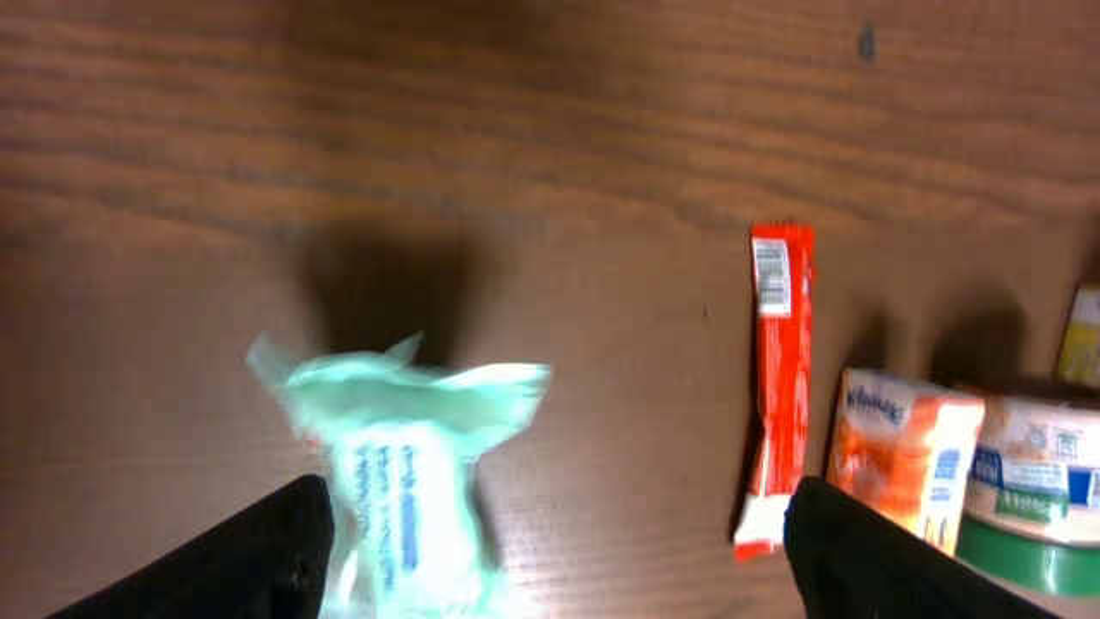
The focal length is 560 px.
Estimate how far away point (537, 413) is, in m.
0.233
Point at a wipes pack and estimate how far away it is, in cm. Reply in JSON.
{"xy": [403, 422], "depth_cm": 13.5}
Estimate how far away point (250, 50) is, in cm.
19.0
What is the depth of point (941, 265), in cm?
27.5
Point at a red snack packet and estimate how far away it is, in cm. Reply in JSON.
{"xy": [781, 241], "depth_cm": 25.0}
